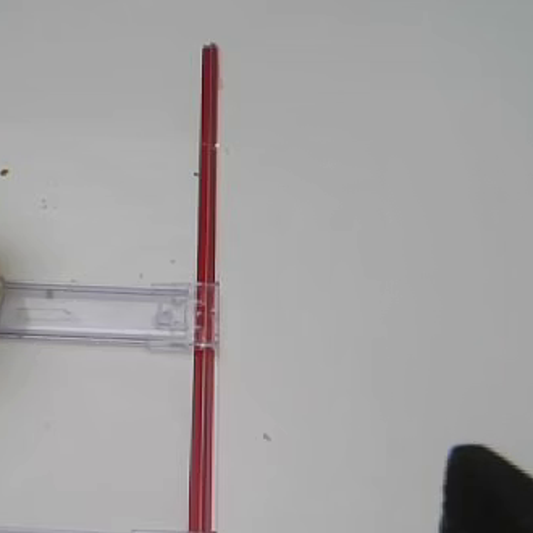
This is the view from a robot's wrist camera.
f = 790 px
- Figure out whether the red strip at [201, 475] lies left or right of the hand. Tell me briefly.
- Right, judging by the image.
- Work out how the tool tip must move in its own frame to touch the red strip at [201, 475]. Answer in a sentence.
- Move the gripper 1.7 cm to the right, 13.7 cm down and 20.1 cm forward.
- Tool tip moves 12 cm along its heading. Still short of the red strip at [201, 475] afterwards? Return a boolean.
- True
